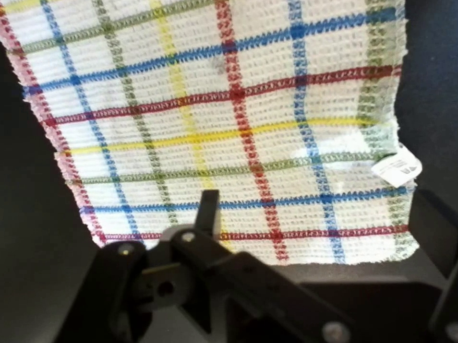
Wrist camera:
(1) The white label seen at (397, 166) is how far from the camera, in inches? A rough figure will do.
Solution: 9 in.
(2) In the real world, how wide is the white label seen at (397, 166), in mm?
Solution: Something like 25 mm.
